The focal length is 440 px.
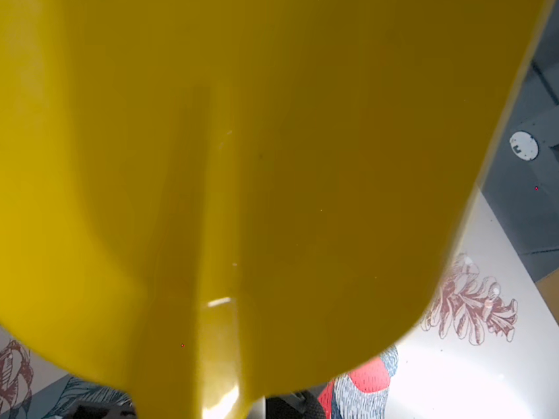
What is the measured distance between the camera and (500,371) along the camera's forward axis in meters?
0.877

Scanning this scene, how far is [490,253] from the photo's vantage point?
35.65 inches

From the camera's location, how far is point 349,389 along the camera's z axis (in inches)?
31.59

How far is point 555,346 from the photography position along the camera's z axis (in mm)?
908

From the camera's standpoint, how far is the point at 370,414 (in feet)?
2.640

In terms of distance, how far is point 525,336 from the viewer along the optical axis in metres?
0.898

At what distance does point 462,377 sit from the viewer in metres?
0.858

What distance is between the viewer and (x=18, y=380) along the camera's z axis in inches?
25.67
